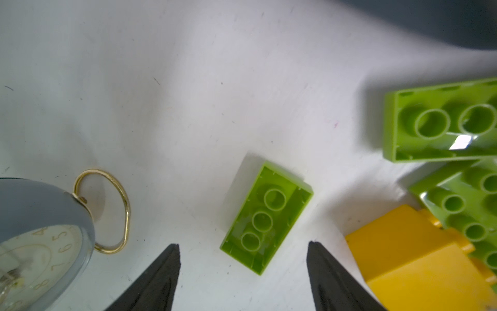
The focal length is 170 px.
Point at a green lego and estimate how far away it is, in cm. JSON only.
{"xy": [278, 197], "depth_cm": 10.4}
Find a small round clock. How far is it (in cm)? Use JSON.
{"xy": [47, 230], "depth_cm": 10.4}
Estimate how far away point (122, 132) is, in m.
0.134
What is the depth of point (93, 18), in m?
0.122
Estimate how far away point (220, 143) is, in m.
0.117
